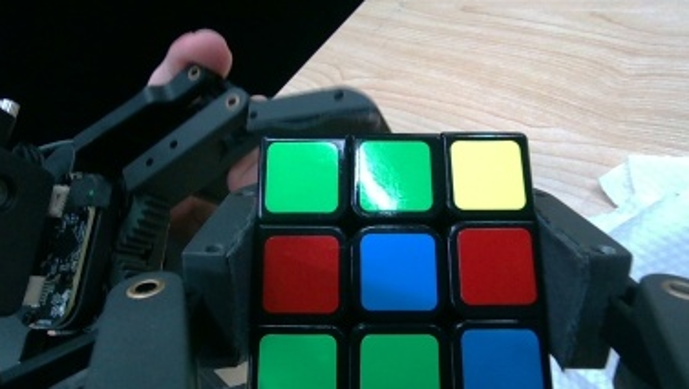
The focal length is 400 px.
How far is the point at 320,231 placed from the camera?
0.262ft

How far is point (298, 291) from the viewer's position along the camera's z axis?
78mm

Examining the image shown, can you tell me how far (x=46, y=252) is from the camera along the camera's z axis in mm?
118

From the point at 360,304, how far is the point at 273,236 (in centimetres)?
2.2

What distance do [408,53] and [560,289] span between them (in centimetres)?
32.3

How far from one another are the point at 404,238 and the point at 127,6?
0.958 meters

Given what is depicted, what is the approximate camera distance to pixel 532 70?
0.265m

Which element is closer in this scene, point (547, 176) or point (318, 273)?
point (318, 273)

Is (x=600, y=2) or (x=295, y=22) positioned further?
(x=295, y=22)

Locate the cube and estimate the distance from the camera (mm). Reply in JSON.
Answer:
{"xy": [393, 269], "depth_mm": 78}

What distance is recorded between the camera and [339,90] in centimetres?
13.0

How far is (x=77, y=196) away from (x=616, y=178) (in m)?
0.230

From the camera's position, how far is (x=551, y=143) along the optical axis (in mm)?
227

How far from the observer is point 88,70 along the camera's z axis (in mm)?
802

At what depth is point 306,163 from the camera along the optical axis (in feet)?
0.275

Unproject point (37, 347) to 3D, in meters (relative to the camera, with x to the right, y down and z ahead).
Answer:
(-0.091, 0.045, 0.120)

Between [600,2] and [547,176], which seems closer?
[547,176]

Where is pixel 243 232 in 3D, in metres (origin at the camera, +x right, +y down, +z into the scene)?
(-0.019, 0.007, 0.074)
